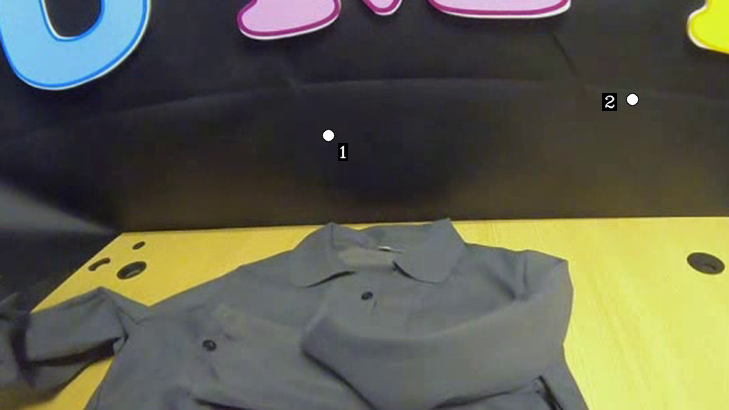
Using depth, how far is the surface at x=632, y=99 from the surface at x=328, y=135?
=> approximately 15.6 inches
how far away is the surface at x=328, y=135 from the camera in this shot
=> approximately 21.8 inches
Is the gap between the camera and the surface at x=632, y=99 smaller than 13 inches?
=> no
